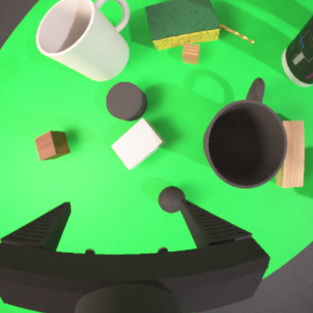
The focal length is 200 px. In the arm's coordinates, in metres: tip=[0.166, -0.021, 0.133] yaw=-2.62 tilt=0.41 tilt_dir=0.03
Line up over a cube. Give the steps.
Cube: pixel (52, 145)
Where the gripper would land: (158, 178)
Gap right in the picture ≈ -0.153 m
Gap up in the picture ≈ 0.047 m
Picture right, in the arm's axes = (cos(yaw), sin(yaw)) = (cos(-2.62), sin(-2.62)) = (-0.867, -0.498)
Picture up, in the arm's axes = (-sin(yaw), cos(yaw)) = (0.498, -0.867)
Move = gap right × picture right + gap up × picture up = -0.153 × (-0.867, -0.498) + 0.047 × (0.498, -0.867) = (0.156, 0.035) m
Goal = tip + move = (0.166, -0.021) + (0.156, 0.035) = (0.322, 0.014) m
Distance to move = √(0.156² + 0.035²) = 0.160 m
Lined up already (within 0.02 m)? 0.160 ≥ 0.02, so no
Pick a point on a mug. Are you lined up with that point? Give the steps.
Mug: pixel (246, 141)
Where the gripper would land: (158, 178)
Gap right in the picture ≈ 0.119 m
Gap up in the picture ≈ 0.049 m
Picture right, in the arm's axes = (cos(yaw), sin(yaw)) = (cos(-2.62), sin(-2.62)) = (-0.867, -0.498)
Picture up, in the arm's axes = (-sin(yaw), cos(yaw)) = (0.498, -0.867)
Move = gap right × picture right + gap up × picture up = 0.119 × (-0.867, -0.498) + 0.049 × (0.498, -0.867) = (-0.079, -0.102) m
Goal = tip + move = (0.166, -0.021) + (-0.079, -0.102) = (0.087, -0.123) m
Distance to move = √((-0.079)² + (-0.102)²) = 0.129 m
Lined up (within 0.02 m)? 0.129 ≥ 0.02, so no
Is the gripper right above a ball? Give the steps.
Ball: pixel (171, 199)
Where the gripper would land: (158, 178)
Gap right in the picture ≈ 0.022 m
Gap up in the picture ≈ -0.020 m
Picture right, in the arm's axes = (cos(yaw), sin(yaw)) = (cos(-2.62), sin(-2.62)) = (-0.867, -0.498)
Picture up, in the arm's axes = (-sin(yaw), cos(yaw)) = (0.498, -0.867)
Move = gap right × picture right + gap up × picture up = 0.022 × (-0.867, -0.498) + (-0.020) × (0.498, -0.867) = (-0.029, 0.006) m
Goal = tip + move = (0.166, -0.021) + (-0.029, 0.006) = (0.137, -0.015) m
Distance to move = √((-0.029)² + 0.006²) = 0.030 m
Lined up (within 0.02 m)? 0.030 ≥ 0.02, so no
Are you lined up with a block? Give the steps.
Block: pixel (138, 143)
Where the gripper would land: (158, 178)
Gap right in the picture ≈ -0.021 m
Gap up in the picture ≈ 0.048 m
Picture right, in the arm's axes = (cos(yaw), sin(yaw)) = (cos(-2.62), sin(-2.62)) = (-0.867, -0.498)
Picture up, in the arm's axes = (-sin(yaw), cos(yaw)) = (0.498, -0.867)
Move = gap right × picture right + gap up × picture up = -0.021 × (-0.867, -0.498) + 0.048 × (0.498, -0.867) = (0.042, -0.031) m
Goal = tip + move = (0.166, -0.021) + (0.042, -0.031) = (0.208, -0.052) m
Distance to move = √(0.042² + (-0.031)²) = 0.052 m
Lined up (within 0.02 m)? 0.052 ≥ 0.02, so no
